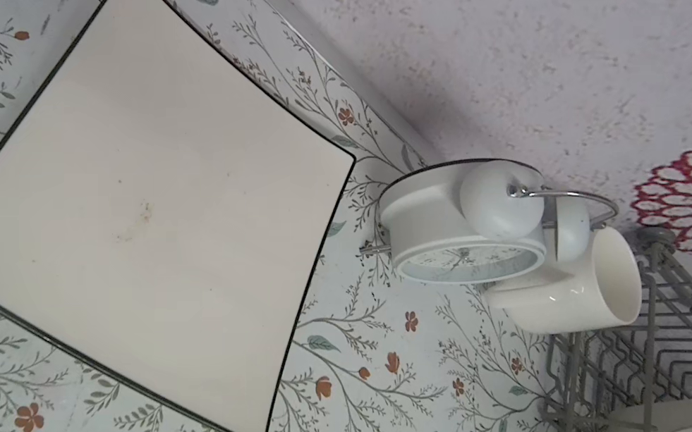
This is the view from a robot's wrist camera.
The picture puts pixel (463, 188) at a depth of 0.320 metres.
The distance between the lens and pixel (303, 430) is 0.323 metres.
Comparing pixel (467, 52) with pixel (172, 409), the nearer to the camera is pixel (172, 409).
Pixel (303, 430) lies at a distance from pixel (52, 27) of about 0.295 metres.
